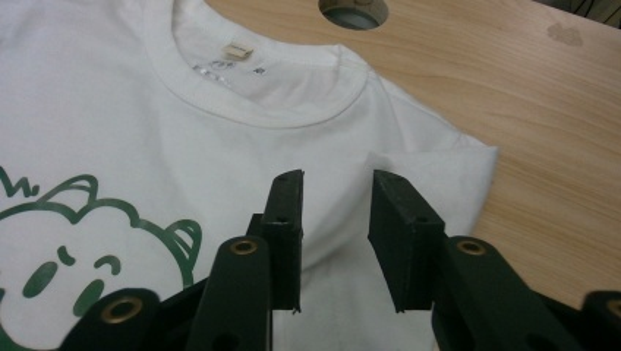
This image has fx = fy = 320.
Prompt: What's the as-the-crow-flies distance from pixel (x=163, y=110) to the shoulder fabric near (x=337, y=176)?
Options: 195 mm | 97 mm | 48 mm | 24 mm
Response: 97 mm

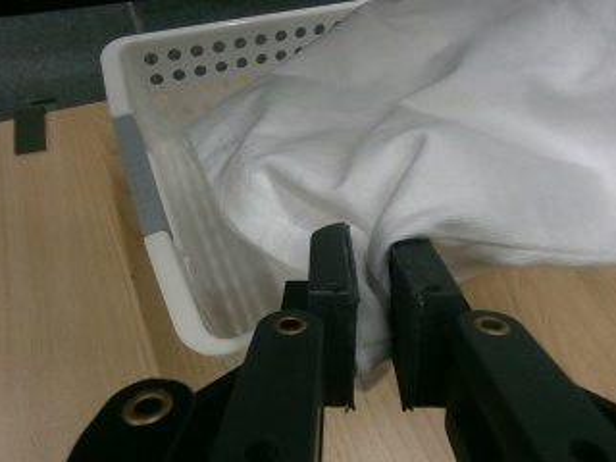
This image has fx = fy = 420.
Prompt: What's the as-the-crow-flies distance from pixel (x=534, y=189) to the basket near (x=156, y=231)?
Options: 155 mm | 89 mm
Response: 155 mm

